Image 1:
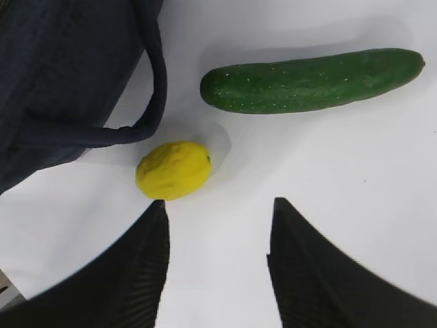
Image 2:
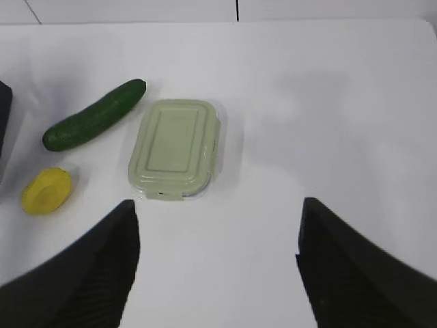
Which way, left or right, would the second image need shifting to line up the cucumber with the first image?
Right
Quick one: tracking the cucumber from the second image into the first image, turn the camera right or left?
Right
